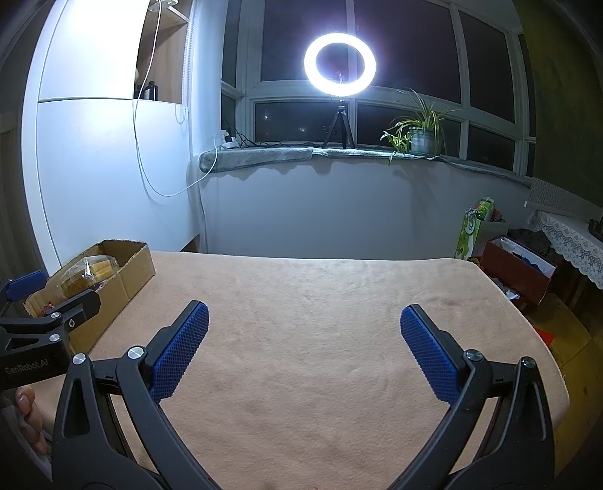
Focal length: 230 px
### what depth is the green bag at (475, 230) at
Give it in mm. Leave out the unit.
745

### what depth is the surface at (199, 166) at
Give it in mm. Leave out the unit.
782

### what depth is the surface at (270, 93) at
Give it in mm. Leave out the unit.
1323

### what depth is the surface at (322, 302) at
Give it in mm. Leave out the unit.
337

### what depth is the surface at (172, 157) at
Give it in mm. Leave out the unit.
659

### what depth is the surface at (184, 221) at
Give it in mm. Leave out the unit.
786

